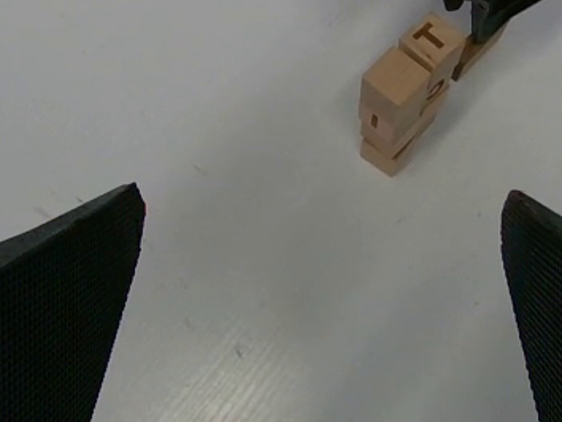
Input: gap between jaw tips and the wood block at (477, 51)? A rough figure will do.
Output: About 36 centimeters.
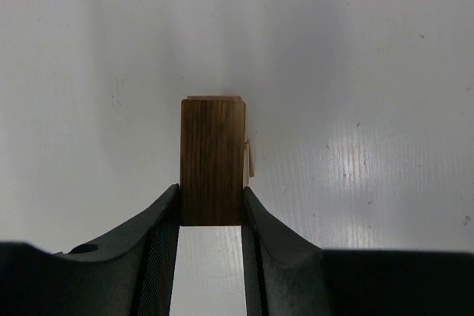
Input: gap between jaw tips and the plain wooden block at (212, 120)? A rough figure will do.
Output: About 4 centimeters.
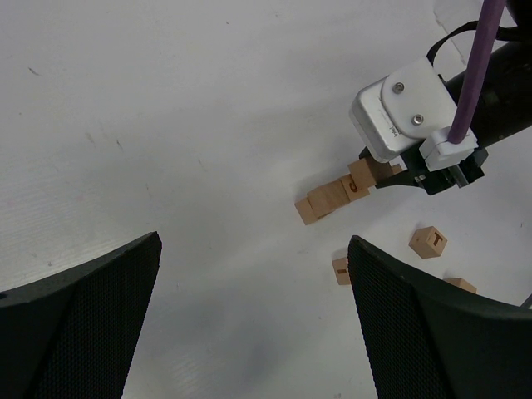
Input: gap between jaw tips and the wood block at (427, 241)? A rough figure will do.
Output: About 35 centimeters.
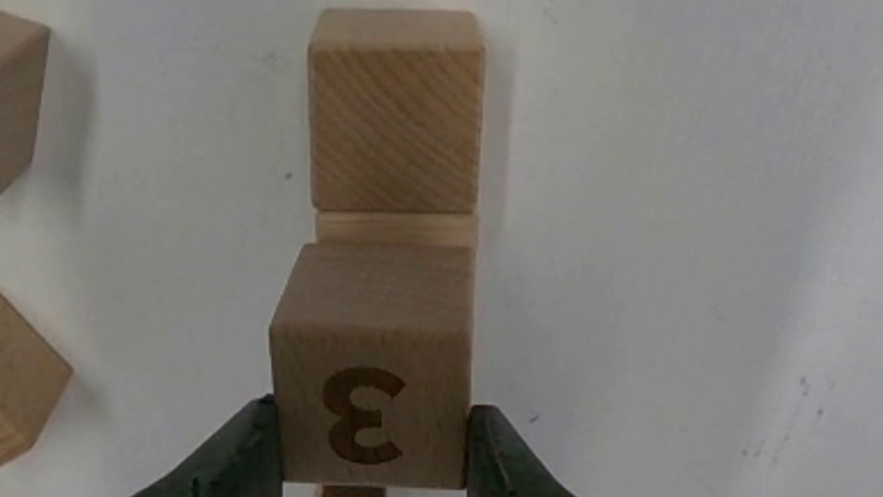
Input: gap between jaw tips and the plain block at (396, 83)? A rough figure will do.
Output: About 6 centimeters.
